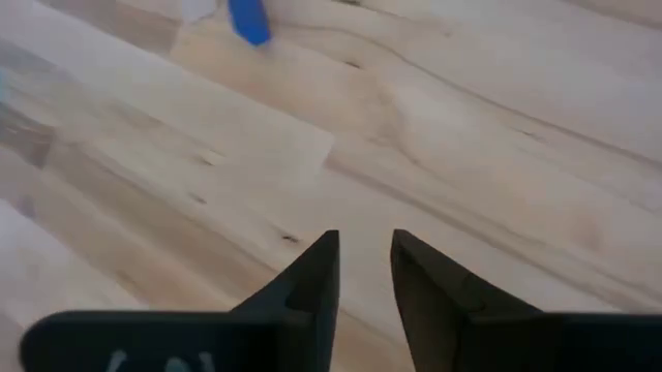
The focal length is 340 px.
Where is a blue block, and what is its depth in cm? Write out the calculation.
Location: (246, 22)
Endpoints: (234, 25), (266, 16)
Apparent size = √((266 - 234)² + (25 - 16)²) = 33 px
Physical size ≈ 2.1 cm
Depth = focal length · physical size / apparent size = 340 · 2.1 / 33 = 21.6 cm
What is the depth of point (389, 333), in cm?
20.0
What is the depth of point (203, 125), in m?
0.244
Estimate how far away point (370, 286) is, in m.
0.204
